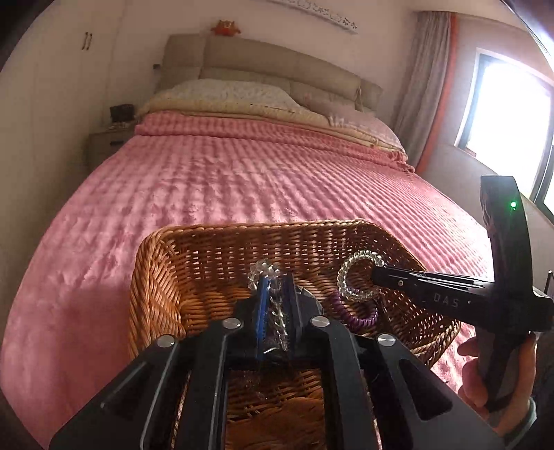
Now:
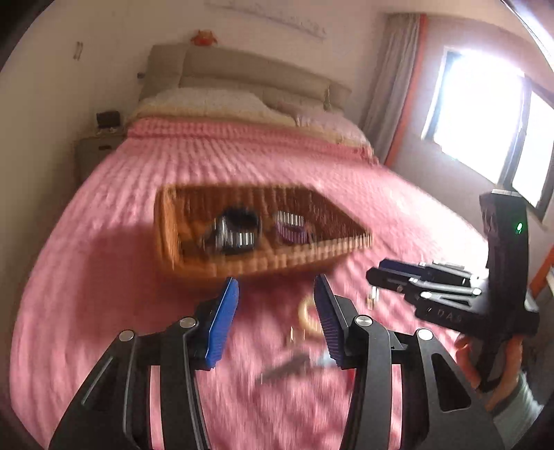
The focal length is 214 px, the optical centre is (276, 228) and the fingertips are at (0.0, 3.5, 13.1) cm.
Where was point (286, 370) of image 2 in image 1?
out of view
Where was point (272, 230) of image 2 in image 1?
[330, 299]
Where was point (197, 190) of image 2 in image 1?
[209, 235]
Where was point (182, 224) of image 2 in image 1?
[187, 295]
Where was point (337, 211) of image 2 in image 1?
[408, 258]
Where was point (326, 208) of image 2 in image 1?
[397, 255]
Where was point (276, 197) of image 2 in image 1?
[331, 239]
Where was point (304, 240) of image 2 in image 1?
[376, 319]
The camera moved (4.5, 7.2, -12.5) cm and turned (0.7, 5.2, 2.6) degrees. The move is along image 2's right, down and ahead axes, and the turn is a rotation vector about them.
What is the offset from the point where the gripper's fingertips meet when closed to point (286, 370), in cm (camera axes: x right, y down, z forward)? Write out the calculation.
Match in image 1: out of view, so can't triangulate
Estimated depth: about 16.8 cm
Right of the camera: about 0.9 cm
Down from the camera: about 13.3 cm
From the fingertips = (right, down, depth) - fingertips = (0.9, 13.3, 16.8) - (0.0, 3.5, 13.1) = (0.9, 9.8, 3.7) cm
Between the fingers? no
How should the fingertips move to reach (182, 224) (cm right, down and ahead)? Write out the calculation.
Match in image 1: (187, 295)
Lens distortion: large, but it has little effect on this depth
Without the rotation = (187, 295) rotated by (-0.7, -5.2, -2.6) degrees = (166, 305)
Disparity in y = 305 - 224 = 81 px
Pixels from centre = 305 - 228 = 77 px
Depth = (focal length * move down - pixels from centre * move ahead) / disparity = (214 * 7.2 - 77 * (-12.5)) / 81 = (1540.8 - (-962.5)) / 81 = 2503.3 / 81 = 30.9 cm
Right of the camera: about -14.7 cm
Down from the camera: about -0.7 cm
From the fingertips = (right, down, depth) - fingertips = (-14.7, -0.7, 30.9) - (0.0, 3.5, 13.1) = (-14.7, -4.2, 17.8) cm
Between the fingers? no
